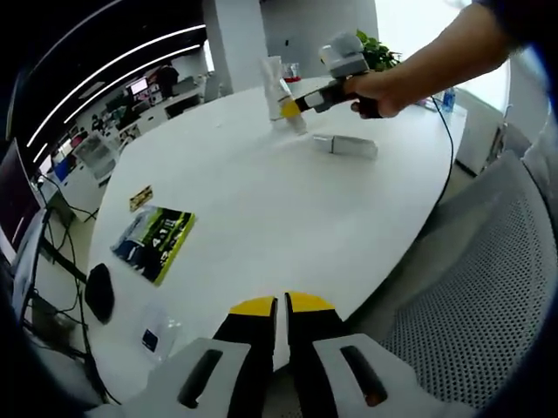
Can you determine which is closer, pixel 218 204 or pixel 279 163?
pixel 218 204

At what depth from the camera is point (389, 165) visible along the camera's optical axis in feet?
0.926

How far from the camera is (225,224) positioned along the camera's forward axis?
0.234 meters

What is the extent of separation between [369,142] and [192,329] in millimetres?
370

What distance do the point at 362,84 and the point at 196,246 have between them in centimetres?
32.4

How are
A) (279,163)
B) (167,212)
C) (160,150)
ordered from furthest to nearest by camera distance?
(160,150), (279,163), (167,212)

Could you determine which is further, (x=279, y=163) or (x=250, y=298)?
(x=279, y=163)

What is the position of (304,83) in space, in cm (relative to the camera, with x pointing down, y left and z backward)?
(-78.3, -14.0, -94.8)

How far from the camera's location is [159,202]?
28.8cm

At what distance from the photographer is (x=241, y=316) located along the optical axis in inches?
2.96

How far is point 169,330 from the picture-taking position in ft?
0.455

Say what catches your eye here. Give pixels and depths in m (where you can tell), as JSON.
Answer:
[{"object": "pale silver-and-white product", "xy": [345, 146], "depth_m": 0.299}, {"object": "tube", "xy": [273, 76], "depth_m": 0.317}, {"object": "green-and-black pamphlet", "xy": [155, 245], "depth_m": 0.216}, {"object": "grey mesh chair", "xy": [488, 286]}, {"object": "small gold packet", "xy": [141, 197], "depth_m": 0.311}]

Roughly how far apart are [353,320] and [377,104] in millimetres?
301

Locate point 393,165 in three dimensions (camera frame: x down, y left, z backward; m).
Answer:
(-0.078, -0.199, -0.280)

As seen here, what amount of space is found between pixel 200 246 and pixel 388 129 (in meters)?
0.489

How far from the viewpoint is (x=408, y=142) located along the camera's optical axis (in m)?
0.340

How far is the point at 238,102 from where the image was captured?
0.742 metres

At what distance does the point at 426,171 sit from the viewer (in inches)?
10.28
